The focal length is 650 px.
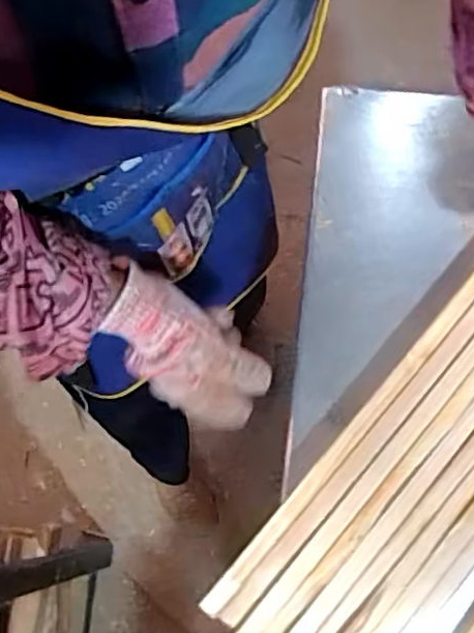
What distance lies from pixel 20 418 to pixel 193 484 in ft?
1.219

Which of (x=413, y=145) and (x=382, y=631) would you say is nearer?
(x=382, y=631)

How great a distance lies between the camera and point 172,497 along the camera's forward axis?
1232 mm

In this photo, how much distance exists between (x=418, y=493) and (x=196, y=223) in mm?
313

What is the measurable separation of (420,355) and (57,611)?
32.53 inches

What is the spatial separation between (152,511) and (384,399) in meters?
0.826

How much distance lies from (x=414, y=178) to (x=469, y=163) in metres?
0.049

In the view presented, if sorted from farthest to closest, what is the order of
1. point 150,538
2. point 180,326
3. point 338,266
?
point 150,538 > point 338,266 > point 180,326

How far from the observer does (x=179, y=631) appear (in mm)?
1181

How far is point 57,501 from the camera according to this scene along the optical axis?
125.7 centimetres

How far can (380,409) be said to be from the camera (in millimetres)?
513

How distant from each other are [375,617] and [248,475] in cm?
76.4

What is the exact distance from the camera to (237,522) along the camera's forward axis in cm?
121.3

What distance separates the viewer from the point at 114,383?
0.784m

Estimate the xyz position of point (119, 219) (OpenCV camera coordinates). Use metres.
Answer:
(-0.092, -0.076, 0.518)

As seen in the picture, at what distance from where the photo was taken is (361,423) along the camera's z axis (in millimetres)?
512

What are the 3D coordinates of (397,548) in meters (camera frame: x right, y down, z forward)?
(0.120, 0.173, 0.480)

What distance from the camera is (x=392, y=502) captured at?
1.605 ft

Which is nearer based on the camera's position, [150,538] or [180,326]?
[180,326]

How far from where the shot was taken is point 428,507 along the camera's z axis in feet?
1.597

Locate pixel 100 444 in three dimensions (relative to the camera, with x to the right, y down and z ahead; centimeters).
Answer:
(-26.6, 25.2, 127.4)

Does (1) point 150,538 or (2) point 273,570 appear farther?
(1) point 150,538

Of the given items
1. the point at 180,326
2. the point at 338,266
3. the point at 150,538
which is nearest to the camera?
the point at 180,326
